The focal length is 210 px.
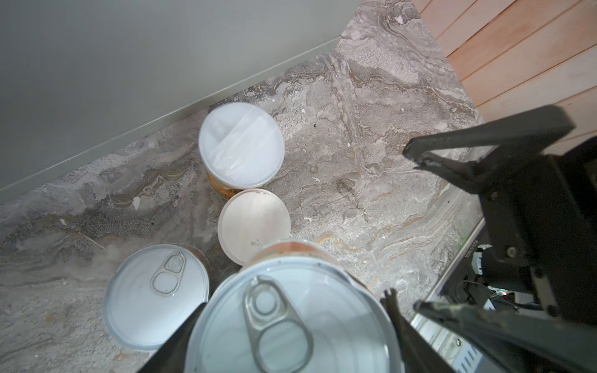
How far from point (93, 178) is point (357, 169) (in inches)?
12.90

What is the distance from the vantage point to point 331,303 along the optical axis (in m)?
0.076

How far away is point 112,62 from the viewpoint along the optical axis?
0.488 ft

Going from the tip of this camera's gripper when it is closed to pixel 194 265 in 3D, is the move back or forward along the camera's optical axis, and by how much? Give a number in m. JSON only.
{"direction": "forward", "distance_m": 0.088}

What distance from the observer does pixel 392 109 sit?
0.374 meters

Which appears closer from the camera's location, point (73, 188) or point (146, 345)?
point (146, 345)

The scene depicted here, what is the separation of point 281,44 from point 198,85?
11.2 cm

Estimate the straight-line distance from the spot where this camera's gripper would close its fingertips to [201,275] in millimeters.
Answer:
119

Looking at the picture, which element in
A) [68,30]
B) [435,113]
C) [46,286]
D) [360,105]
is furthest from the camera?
[435,113]

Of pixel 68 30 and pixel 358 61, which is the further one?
pixel 358 61

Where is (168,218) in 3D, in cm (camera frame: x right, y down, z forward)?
(-13.8, 2.7, 23.4)

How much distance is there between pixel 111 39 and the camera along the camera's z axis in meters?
0.136

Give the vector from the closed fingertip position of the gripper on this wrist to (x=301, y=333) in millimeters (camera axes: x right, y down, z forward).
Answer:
(4, -3, -19)

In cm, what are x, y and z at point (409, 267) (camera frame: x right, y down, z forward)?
(18.2, 11.0, 32.5)

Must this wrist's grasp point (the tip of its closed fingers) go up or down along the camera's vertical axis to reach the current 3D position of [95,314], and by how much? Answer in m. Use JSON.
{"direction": "down", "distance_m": 0.059}

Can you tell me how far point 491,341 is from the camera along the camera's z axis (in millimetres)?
106

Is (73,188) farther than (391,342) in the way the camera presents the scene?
Yes

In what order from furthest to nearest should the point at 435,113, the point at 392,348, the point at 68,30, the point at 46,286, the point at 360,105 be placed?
the point at 435,113
the point at 360,105
the point at 46,286
the point at 68,30
the point at 392,348

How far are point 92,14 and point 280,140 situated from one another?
0.139 metres

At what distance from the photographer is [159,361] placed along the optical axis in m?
0.063

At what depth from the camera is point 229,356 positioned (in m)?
0.074

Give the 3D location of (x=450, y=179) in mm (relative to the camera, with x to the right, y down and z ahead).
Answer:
(119, -9, 158)

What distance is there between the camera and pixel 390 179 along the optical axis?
343 millimetres

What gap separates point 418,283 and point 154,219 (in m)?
0.375

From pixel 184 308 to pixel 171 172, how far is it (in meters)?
0.141

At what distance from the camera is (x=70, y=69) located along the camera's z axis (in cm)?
13.6

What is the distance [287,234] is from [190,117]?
186 mm
